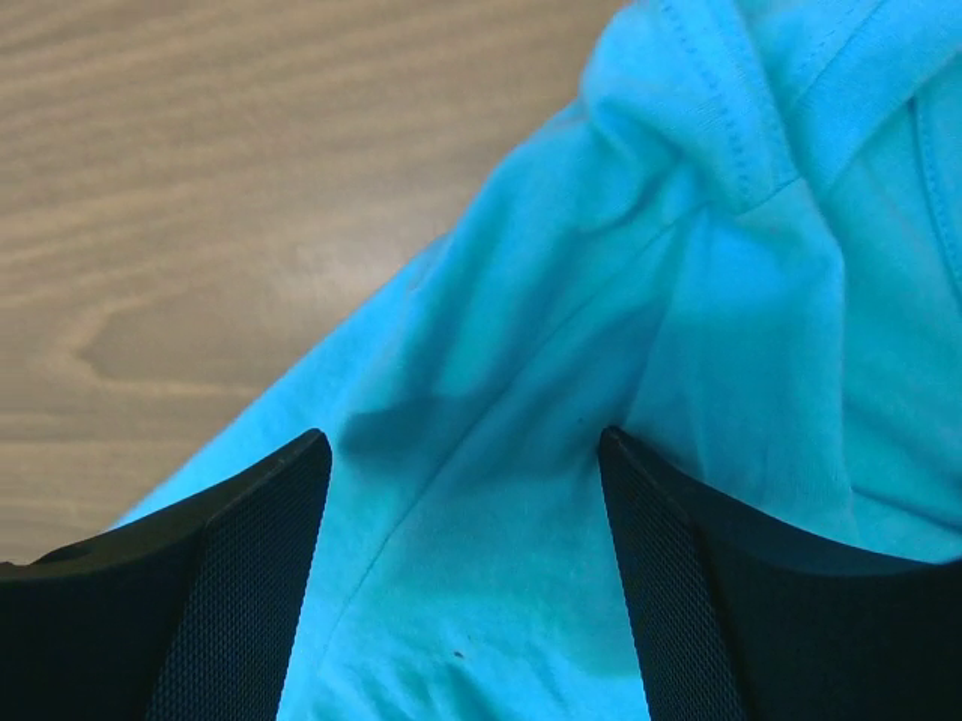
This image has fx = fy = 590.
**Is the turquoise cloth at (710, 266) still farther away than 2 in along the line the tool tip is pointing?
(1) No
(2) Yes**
(1) No

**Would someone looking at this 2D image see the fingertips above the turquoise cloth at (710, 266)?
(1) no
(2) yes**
(1) no

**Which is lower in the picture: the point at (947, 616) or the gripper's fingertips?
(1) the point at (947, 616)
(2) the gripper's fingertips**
(1) the point at (947, 616)

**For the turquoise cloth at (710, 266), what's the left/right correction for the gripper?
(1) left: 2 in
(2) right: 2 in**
(2) right: 2 in

